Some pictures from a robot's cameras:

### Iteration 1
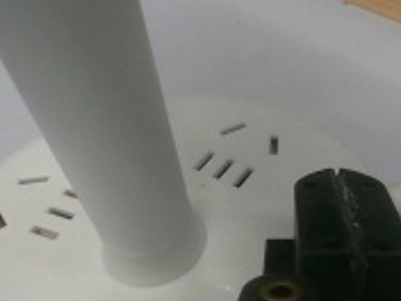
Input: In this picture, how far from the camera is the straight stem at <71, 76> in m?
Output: Approx. 0.077m

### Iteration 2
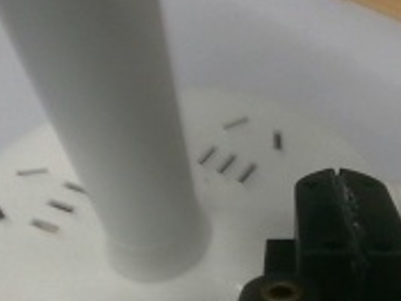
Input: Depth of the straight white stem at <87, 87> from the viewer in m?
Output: Approx. 0.077m
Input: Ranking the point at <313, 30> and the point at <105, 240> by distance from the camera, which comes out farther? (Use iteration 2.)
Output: The point at <313, 30>
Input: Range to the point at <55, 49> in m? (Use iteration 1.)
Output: Approx. 0.074m
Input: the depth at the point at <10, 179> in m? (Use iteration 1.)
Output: Approx. 0.144m
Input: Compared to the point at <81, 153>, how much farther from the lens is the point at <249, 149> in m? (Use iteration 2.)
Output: Approx. 0.046m
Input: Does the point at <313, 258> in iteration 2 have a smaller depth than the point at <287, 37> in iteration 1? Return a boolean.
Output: True
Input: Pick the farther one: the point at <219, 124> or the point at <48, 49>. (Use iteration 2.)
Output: The point at <219, 124>
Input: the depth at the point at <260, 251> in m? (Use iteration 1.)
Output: Approx. 0.112m
